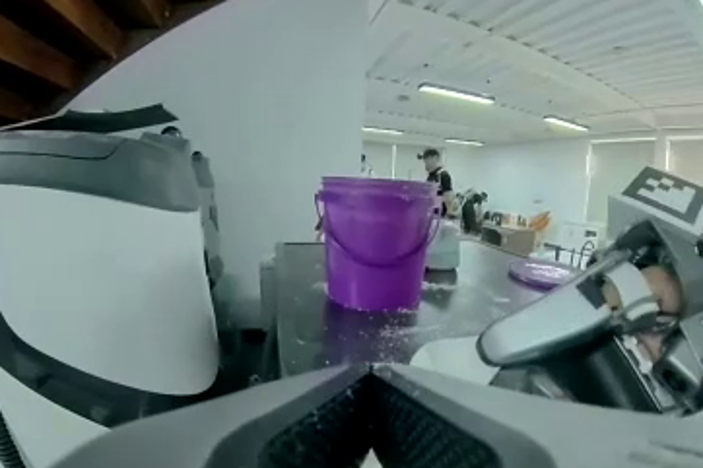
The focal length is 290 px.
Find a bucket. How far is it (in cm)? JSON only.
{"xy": [381, 226], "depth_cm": 33.4}
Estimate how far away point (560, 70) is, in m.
2.832
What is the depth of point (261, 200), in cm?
155.0
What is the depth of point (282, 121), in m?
1.511
